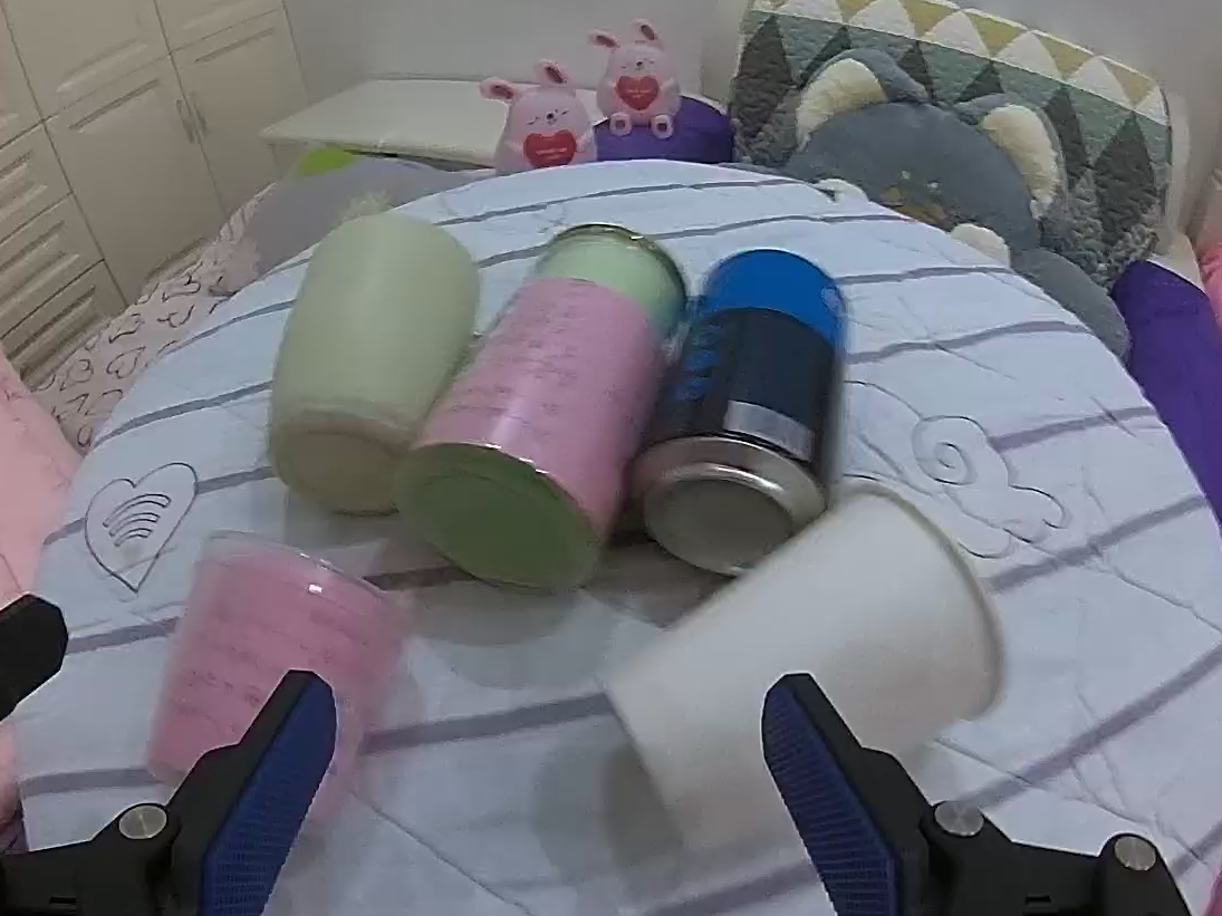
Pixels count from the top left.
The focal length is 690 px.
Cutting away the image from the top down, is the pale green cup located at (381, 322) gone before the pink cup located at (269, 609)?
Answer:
Yes
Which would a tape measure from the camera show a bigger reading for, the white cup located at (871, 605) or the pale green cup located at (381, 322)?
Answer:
The pale green cup
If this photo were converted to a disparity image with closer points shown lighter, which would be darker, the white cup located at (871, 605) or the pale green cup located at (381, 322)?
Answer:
The pale green cup
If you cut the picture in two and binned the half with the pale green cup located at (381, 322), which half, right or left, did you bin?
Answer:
Left
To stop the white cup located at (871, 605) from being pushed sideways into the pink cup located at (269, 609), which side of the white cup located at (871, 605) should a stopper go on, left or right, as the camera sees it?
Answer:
Left
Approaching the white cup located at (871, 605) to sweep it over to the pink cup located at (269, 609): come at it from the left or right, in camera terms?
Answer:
Right
